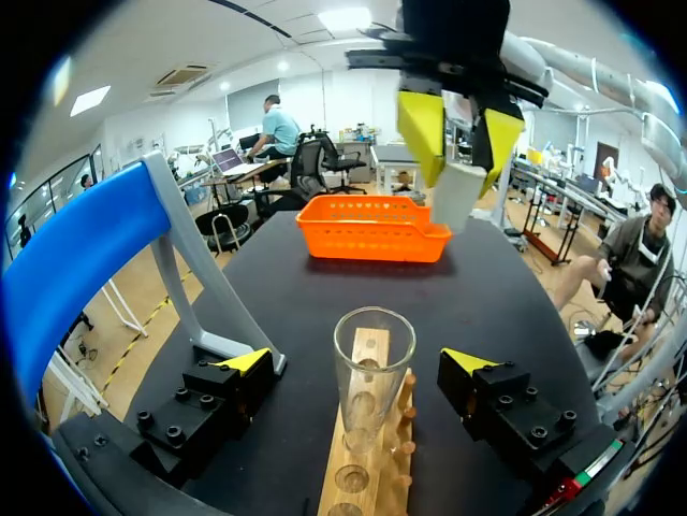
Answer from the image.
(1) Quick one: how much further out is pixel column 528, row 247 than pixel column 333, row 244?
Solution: About 148.7 centimetres.
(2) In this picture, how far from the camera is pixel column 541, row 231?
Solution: Around 227.5 centimetres.
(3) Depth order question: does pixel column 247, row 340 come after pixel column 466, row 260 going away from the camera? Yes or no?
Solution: No
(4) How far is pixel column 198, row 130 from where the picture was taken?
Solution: Estimated at 365.9 centimetres.
